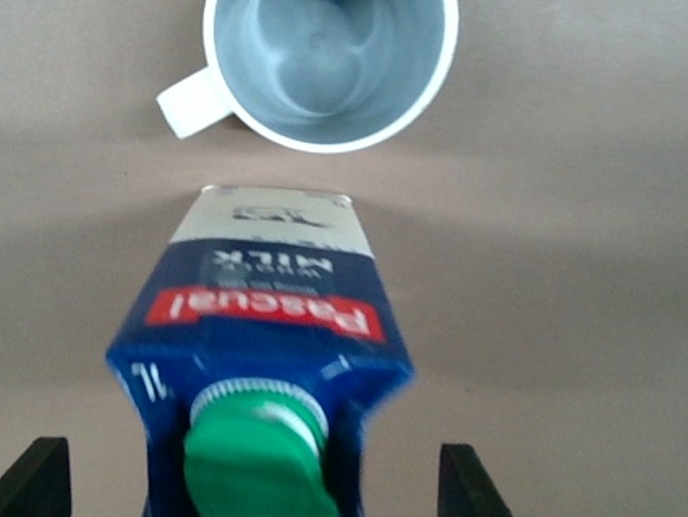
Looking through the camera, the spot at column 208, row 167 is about 12.0 inches away.
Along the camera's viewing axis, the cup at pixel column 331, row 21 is 11.3 inches out.
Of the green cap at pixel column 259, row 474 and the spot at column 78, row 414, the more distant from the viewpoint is the spot at column 78, row 414.
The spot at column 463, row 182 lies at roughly 12.5 inches from the camera.
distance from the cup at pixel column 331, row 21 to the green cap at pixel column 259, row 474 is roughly 8.4 inches
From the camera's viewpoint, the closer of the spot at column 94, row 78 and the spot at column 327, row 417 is the spot at column 327, row 417.
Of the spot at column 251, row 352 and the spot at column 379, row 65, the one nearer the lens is the spot at column 251, row 352.
